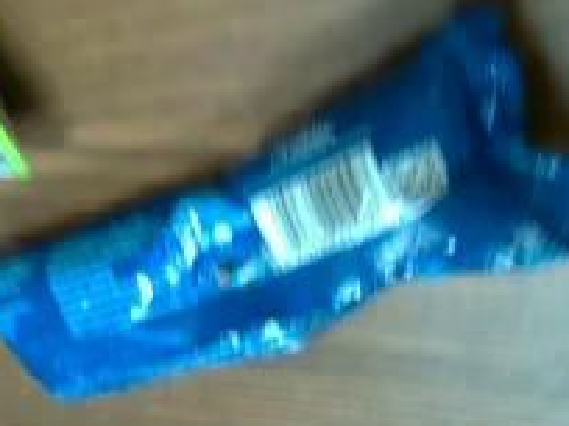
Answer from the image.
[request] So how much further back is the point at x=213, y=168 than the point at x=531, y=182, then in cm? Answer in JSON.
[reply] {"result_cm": 4.8}
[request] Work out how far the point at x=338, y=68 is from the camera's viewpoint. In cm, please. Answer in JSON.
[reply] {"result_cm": 21.7}
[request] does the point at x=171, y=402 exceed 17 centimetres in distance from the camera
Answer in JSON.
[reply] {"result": true}
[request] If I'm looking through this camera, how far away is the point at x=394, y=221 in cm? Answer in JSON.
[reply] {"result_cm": 20.5}
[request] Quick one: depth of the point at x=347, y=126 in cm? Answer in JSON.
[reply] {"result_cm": 21.2}
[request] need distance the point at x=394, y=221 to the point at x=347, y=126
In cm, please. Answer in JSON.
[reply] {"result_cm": 2.5}
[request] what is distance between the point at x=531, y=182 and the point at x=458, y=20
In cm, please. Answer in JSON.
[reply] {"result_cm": 3.9}
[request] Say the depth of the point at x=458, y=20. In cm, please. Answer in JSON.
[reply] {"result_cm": 19.9}
